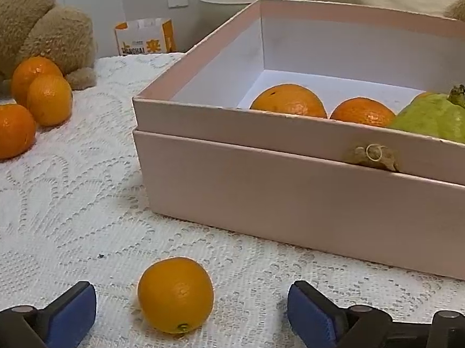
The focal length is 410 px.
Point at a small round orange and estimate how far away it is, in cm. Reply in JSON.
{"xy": [175, 295], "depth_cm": 14.8}
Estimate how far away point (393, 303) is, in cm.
15.9
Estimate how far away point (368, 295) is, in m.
0.165
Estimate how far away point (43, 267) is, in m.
0.200
